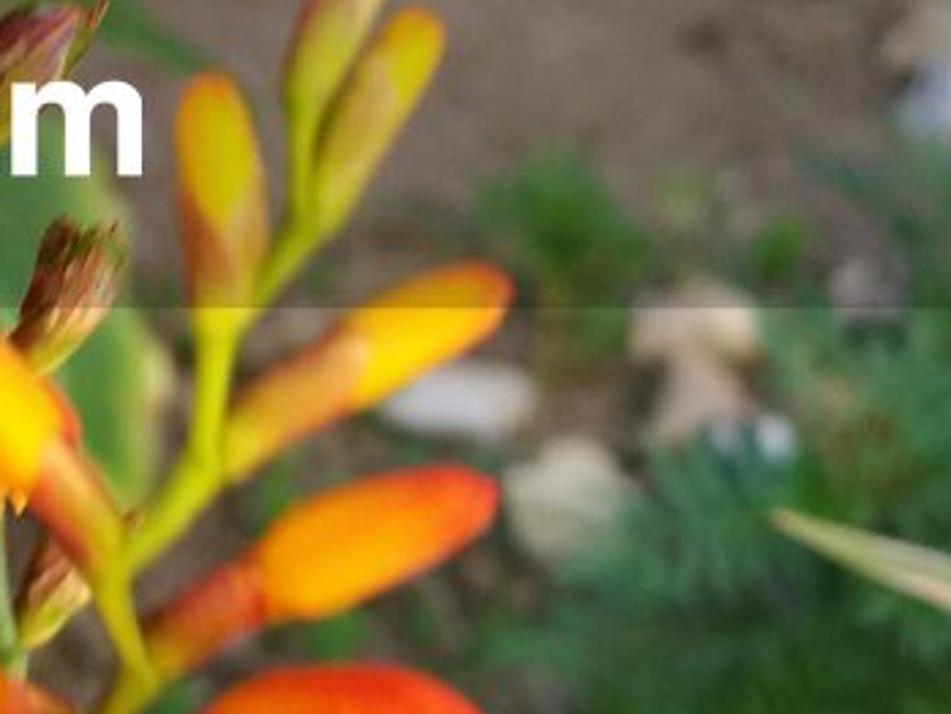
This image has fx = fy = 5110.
Input: how long the flower bud at pixel <366, 361> is?
Output: I'd guess 1.5 centimetres.
Input: What distance is the flower bud at pixel <366, 361> from the camera at?
Output: 22.8 centimetres from the camera.
